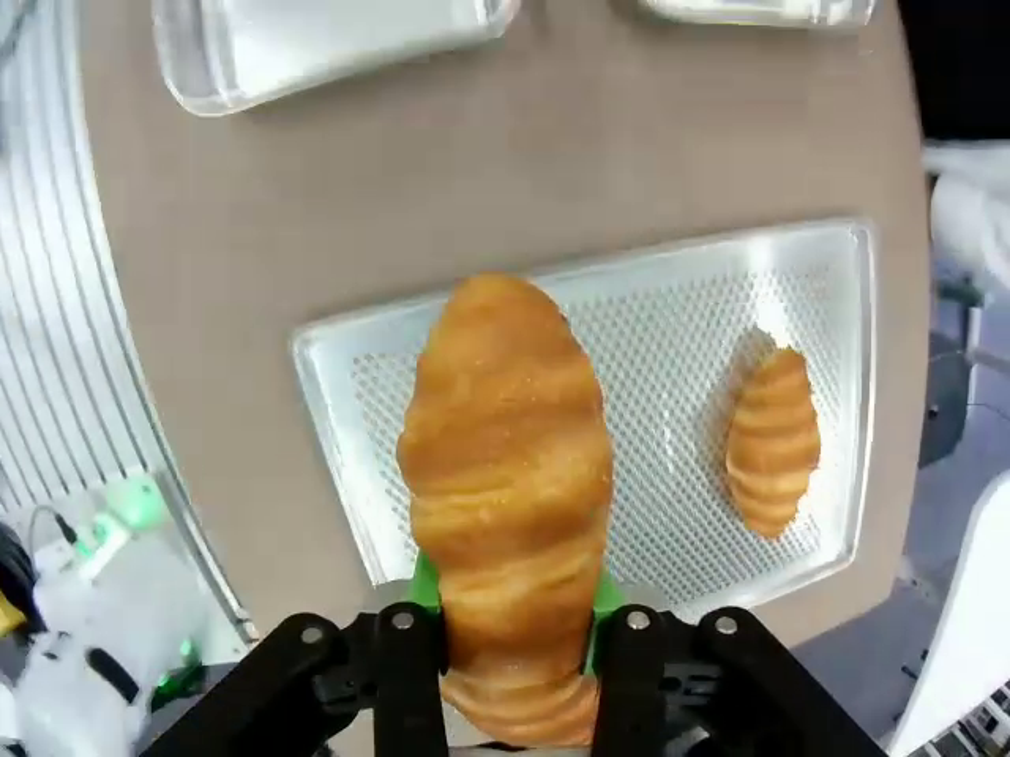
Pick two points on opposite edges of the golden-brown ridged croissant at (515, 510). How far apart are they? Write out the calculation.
Physical size ≈ 4.0 cm
Opposite edges: (409, 510), (609, 510)
Apparent size = 609 - 409 = 200 px
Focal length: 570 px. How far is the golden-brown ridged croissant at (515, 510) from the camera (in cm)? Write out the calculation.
Depth = focal length × physical size / apparent size = 570 × 4.0 / 200 = 11.4 cm
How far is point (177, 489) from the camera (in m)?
0.497
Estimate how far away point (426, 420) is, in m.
0.108
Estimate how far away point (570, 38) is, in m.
0.297
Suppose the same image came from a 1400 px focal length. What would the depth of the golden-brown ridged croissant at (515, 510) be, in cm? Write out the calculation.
Depth = focal length × physical size / apparent size = 1400 × 4.0 / 200 = 28.0 cm
